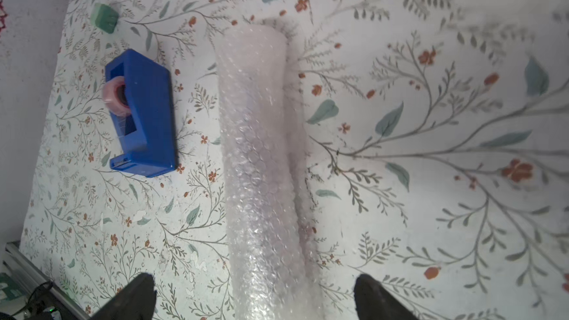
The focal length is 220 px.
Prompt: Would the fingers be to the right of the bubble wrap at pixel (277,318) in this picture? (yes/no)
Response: No.

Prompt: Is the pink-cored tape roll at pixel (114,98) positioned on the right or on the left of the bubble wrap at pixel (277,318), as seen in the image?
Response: Left.

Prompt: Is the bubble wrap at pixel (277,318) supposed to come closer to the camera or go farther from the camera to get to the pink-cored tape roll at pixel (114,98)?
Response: Farther.

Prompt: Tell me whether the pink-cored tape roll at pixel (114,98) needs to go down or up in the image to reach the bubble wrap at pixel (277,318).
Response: Down.

